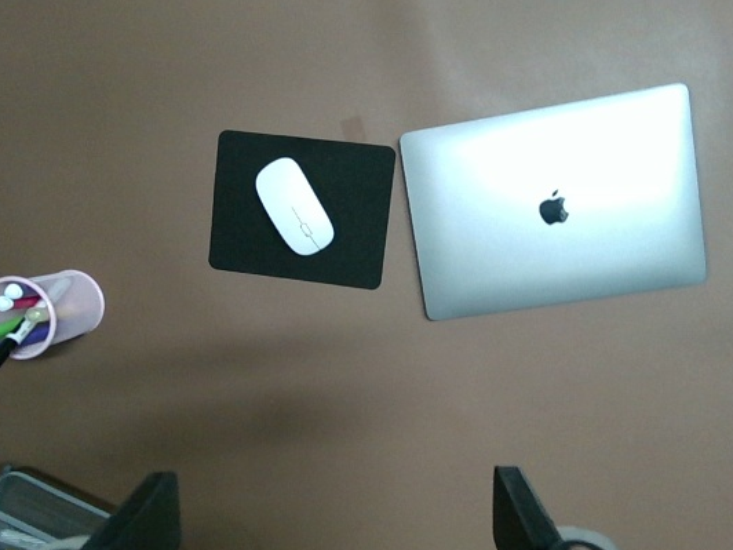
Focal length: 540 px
closer one (the point at (294, 168), the point at (31, 432)) = point at (294, 168)
the point at (405, 237) distance from lens (inches) = 24
estimated depth of the point at (575, 382) (inches) = 24
distance from camera to the point at (371, 498) (inches) = 25
